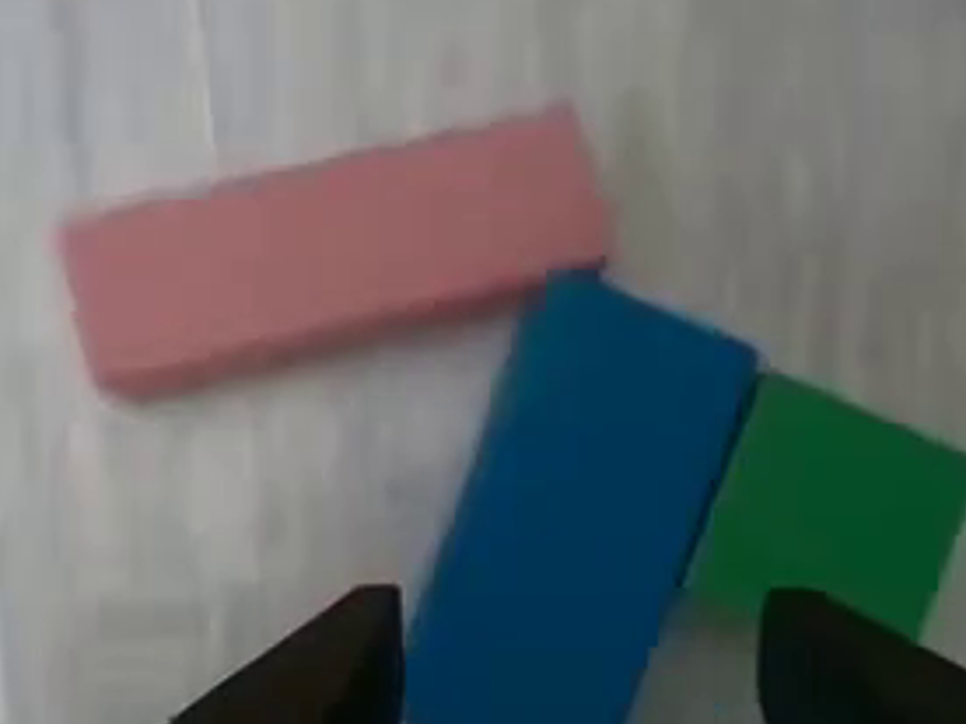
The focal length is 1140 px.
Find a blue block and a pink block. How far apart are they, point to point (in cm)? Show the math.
Blue block: at (624, 386), depth: about 14.0 cm
Pink block: at (330, 250), depth: about 15.3 cm
Gap across the image: about 4.2 cm
Depth gap = 15.3 - 14.0 = 1.3 cm
Distance = sqrt(gap across the image^2 + depth gap^2) = sqrt(4.2^2 + 1.3^2) = 4.4 cm
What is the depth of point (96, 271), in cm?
15.3
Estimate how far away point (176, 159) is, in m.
0.170
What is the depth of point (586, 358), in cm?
14.0
